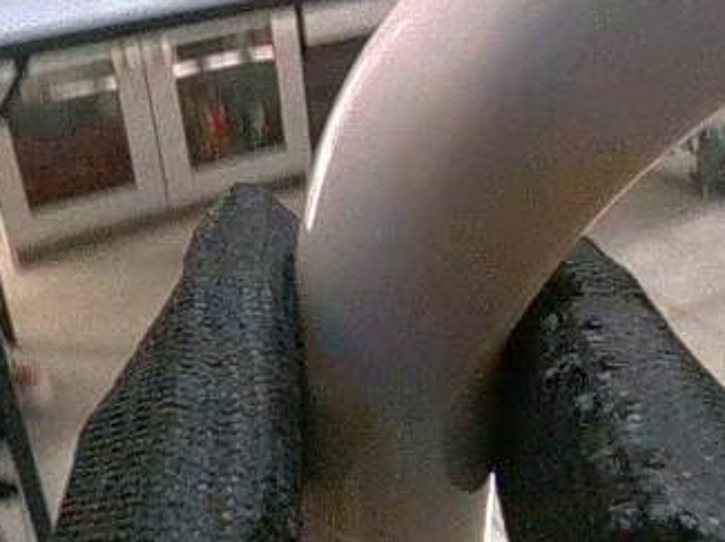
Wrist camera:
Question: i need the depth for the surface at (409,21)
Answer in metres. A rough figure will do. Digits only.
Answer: 0.07

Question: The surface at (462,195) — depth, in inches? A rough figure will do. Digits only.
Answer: 3

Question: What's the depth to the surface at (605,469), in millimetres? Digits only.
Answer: 64

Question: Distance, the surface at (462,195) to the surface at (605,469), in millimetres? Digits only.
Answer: 21

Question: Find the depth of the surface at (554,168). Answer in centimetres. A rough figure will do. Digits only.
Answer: 7

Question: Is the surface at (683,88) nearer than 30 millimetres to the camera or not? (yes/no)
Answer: no

